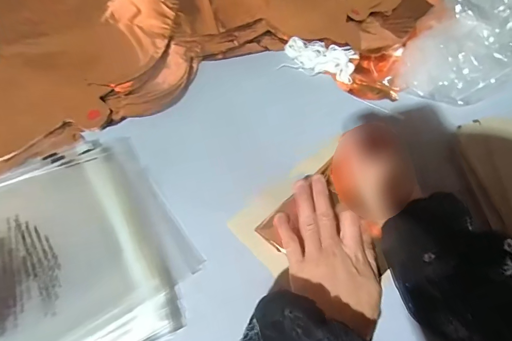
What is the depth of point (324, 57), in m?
0.48
